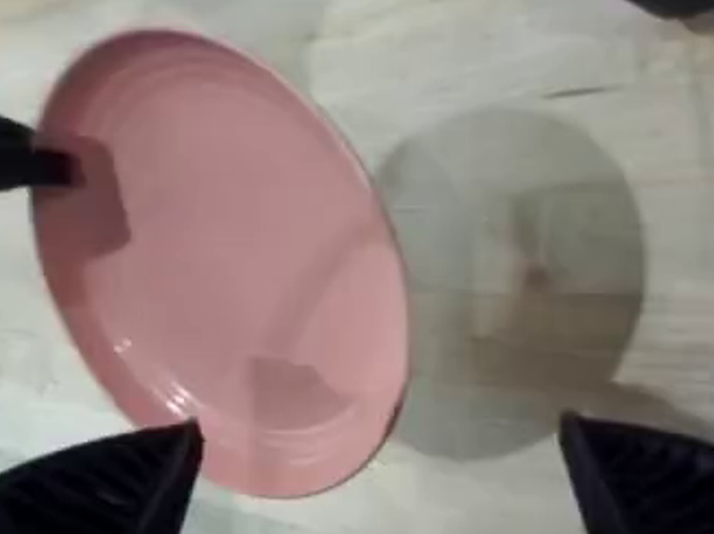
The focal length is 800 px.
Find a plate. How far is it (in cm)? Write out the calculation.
Position in the image: (220, 254)
Opposite edges: (112, 41), (334, 485)
Size in pixels = sqrt((334 - 112)^2 + (485 - 41)^2) = 496 px
Actual size: about 16.5 cm
Depth = focal length * actual size / size in pixels = 800 * 16.5 / 496 = 26.6 cm
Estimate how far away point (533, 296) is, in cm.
37.3
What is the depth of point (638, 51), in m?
0.343
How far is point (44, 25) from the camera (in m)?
0.646
